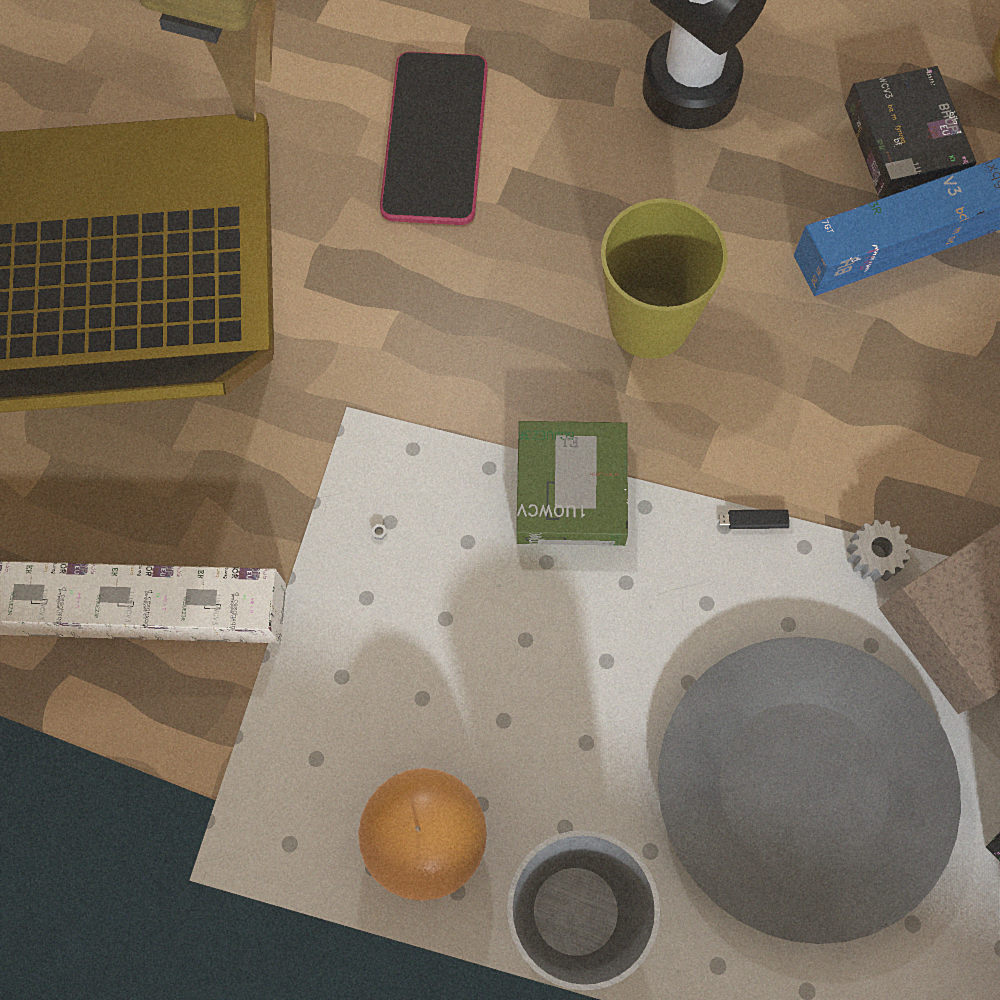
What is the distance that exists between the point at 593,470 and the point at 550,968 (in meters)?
0.327

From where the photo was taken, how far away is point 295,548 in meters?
0.900

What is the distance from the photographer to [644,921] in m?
0.732

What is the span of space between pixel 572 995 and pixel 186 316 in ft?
2.768

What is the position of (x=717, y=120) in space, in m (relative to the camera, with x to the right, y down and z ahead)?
(0.168, -0.292, 0.995)

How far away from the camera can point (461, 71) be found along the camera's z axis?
3.318 feet

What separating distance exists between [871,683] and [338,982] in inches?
30.76

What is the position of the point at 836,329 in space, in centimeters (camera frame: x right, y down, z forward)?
(24.6, -12.5, 94.5)

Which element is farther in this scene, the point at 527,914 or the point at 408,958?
the point at 408,958

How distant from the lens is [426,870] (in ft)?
2.508

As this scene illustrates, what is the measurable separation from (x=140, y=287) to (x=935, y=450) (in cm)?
58.8

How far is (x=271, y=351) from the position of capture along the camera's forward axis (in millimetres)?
932

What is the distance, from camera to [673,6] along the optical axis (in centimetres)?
89.9

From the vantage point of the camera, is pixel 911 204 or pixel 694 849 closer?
pixel 694 849

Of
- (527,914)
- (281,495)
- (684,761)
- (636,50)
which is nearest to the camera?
(527,914)

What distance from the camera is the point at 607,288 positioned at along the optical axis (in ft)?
2.850

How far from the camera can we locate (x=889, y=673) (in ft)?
2.774

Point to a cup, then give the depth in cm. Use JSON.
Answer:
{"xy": [660, 273], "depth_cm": 93.6}
